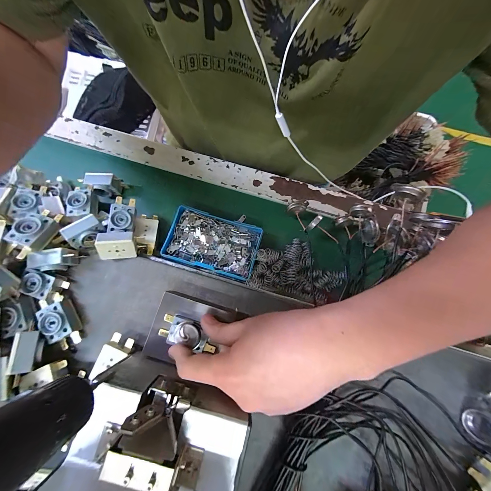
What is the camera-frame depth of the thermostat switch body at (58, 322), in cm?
24.0
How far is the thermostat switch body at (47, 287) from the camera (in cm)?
24.5
